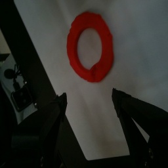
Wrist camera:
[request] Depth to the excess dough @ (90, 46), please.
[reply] 188 millimeters.
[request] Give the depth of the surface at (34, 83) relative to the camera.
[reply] 288 millimeters.
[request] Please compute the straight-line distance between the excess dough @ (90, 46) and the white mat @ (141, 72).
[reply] 92 millimeters.
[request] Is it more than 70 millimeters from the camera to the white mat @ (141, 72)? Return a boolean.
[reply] True
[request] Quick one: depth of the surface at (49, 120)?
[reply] 88 millimeters.
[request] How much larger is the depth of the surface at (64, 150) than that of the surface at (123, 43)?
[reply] 124 millimeters.
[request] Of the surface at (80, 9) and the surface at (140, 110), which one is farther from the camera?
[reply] The surface at (80, 9).
